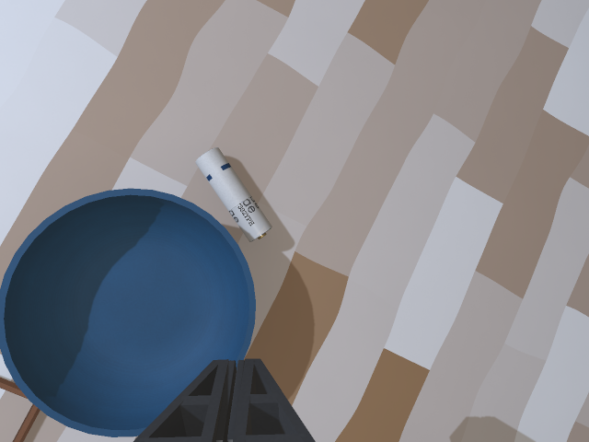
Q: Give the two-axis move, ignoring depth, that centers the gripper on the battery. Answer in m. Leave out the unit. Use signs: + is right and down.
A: -0.013, -0.012
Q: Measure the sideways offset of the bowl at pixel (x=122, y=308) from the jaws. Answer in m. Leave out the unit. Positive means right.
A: -0.069
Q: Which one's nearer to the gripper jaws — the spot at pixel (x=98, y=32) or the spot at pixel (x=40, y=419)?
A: spot at pixel (x=40, y=419)
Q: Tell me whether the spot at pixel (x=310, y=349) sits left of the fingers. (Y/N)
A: N
